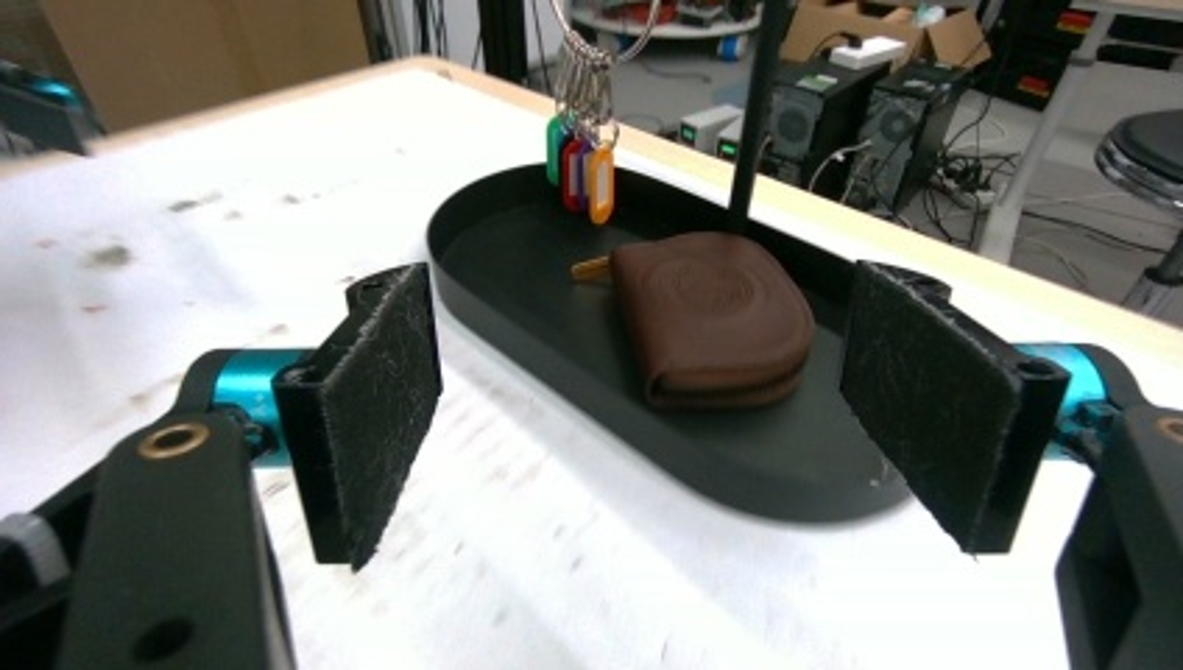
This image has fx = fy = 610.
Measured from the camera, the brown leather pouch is 0.278 m away.
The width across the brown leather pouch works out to 0.086 m.
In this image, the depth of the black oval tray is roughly 0.370 m.
